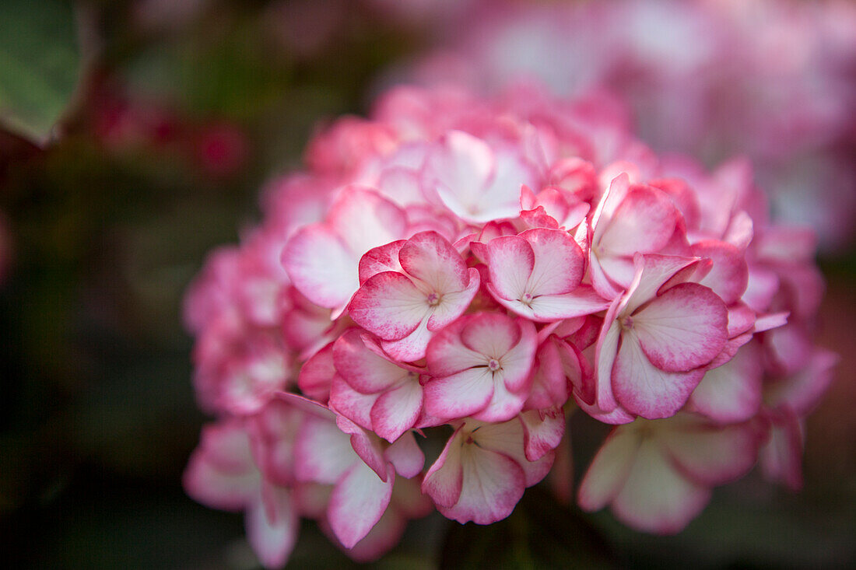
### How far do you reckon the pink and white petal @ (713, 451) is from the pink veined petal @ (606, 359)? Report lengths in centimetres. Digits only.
5.4

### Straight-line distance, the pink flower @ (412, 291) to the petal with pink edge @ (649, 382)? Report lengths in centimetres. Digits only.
5.9

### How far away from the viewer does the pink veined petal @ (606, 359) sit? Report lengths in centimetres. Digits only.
19.4

